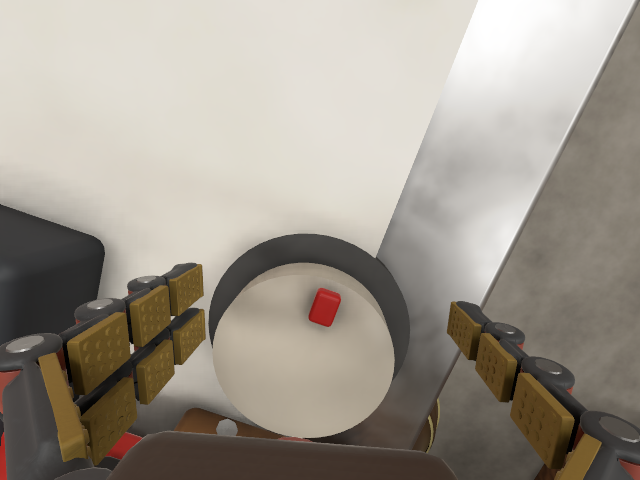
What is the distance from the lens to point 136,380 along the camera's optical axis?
121 mm

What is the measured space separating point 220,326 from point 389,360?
120mm

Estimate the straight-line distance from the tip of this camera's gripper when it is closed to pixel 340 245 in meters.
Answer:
0.079

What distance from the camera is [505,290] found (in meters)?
1.208

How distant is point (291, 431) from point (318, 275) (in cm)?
12.2

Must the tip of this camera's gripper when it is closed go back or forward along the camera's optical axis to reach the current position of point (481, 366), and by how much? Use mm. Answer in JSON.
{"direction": "back", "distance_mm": 40}

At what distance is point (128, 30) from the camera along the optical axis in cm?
21.2

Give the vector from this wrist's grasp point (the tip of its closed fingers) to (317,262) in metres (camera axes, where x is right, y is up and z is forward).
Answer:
(-0.004, 0.020, 0.071)

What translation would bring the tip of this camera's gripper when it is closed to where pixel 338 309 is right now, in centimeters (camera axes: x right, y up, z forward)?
(1.0, -0.8, 3.3)

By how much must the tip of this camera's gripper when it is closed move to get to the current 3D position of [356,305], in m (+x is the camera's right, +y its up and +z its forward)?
(0.022, -0.006, 0.036)

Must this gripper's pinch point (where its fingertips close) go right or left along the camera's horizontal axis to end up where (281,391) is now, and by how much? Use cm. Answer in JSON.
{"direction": "left", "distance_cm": 3.0}

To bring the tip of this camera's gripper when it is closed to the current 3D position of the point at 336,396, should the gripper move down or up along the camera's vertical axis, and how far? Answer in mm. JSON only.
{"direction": "down", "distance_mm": 72}

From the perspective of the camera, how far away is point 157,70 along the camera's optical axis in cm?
21.7

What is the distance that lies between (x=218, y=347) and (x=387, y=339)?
119 millimetres

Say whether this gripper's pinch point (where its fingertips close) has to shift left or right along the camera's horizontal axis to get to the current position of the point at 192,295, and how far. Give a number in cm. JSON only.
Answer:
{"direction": "left", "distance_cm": 6.7}

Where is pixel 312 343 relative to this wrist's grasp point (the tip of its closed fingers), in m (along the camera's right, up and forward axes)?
(-0.007, -0.032, 0.038)

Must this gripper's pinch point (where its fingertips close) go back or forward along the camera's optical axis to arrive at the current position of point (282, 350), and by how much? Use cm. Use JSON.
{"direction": "forward", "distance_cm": 4.1}

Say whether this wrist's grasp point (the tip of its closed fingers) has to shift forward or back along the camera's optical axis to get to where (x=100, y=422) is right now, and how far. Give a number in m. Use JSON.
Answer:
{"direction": "back", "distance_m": 0.069}

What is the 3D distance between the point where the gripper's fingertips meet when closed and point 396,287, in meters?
0.096

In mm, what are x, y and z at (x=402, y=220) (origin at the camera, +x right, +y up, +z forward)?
(67, 16, 245)
